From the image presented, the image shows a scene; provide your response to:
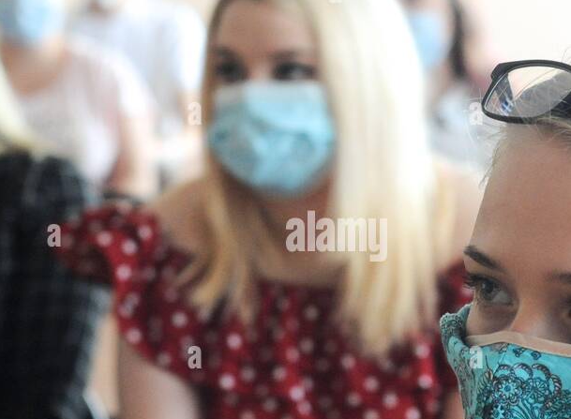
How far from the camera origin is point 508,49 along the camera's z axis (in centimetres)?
677

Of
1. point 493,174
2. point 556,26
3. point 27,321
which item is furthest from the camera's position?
point 556,26

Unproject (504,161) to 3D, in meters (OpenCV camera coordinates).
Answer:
(0.15, -0.03, 0.90)

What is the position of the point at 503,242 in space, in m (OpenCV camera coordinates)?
(0.14, 0.02, 0.85)

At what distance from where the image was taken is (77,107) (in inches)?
144

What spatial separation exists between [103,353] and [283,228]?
222 centimetres

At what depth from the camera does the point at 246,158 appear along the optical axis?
154 centimetres

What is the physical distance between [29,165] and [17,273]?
176 mm

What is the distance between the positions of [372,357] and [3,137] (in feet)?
2.84

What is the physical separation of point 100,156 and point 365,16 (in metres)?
2.15

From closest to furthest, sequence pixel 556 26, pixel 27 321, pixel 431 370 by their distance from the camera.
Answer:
pixel 431 370, pixel 27 321, pixel 556 26

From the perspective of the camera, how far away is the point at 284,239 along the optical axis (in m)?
1.53

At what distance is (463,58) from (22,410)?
1.65 meters

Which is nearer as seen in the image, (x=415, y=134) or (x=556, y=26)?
(x=415, y=134)

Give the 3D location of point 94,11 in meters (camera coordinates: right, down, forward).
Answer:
(-0.75, -0.77, 5.13)

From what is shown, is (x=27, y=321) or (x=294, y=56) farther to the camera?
(x=27, y=321)

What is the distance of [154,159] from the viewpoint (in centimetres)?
397

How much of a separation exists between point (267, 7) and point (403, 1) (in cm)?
162

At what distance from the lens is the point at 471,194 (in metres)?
1.52

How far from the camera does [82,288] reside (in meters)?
1.89

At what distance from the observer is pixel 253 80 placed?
1534 mm

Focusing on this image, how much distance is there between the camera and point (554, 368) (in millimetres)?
844

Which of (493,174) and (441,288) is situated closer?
(493,174)
